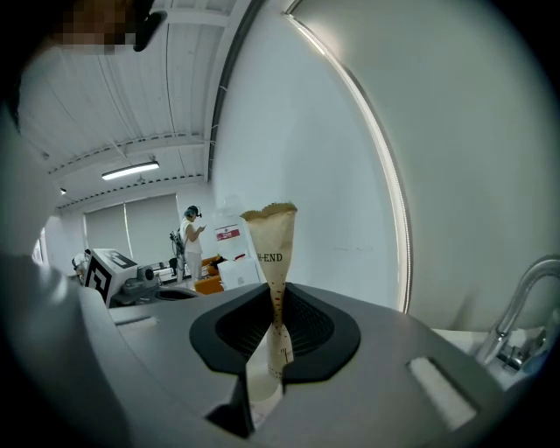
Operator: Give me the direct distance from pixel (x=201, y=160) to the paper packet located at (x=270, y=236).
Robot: 3.50 meters.
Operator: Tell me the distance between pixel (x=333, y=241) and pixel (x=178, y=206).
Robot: 4.24 meters.
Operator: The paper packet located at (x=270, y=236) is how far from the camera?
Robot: 0.10 meters.
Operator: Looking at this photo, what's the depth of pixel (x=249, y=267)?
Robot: 1.06 meters.
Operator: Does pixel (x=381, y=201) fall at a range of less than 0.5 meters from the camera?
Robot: Yes.
